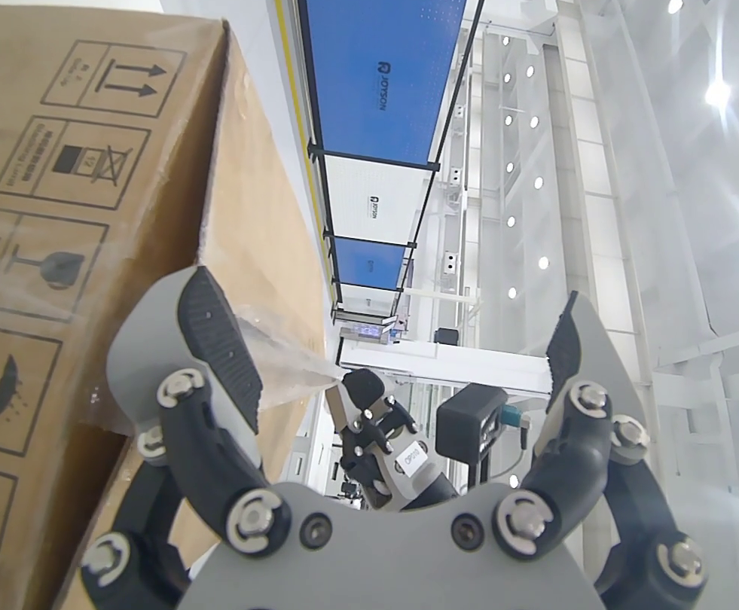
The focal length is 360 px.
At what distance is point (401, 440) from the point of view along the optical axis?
0.319 m

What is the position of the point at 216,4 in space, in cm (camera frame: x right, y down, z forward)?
(-62.6, -121.0, 135.2)

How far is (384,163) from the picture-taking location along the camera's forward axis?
316.9 cm

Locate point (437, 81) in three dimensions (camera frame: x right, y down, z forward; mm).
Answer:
(467, -1556, 2357)

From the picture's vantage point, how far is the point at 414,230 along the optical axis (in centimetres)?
405.7

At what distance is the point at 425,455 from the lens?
0.319 meters

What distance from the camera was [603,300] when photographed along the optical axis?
666.6cm

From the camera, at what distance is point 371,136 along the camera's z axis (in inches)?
114.50

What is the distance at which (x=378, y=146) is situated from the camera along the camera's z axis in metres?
2.991

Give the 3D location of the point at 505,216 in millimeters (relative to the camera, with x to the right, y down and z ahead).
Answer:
(3463, -2240, 8813)

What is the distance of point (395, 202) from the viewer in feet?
11.956

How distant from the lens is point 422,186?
3.376 metres

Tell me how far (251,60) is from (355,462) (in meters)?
2.096
